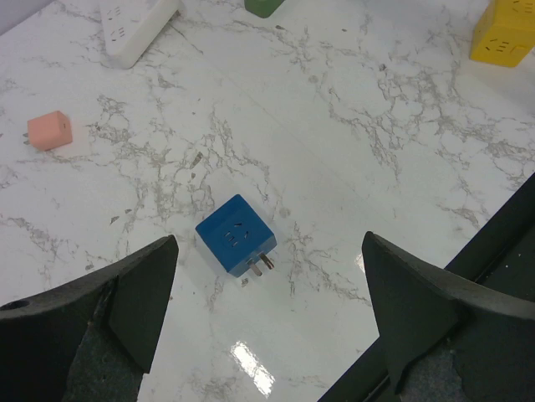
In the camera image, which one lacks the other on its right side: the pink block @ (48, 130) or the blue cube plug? the blue cube plug
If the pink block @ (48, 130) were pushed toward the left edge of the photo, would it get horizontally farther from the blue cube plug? yes
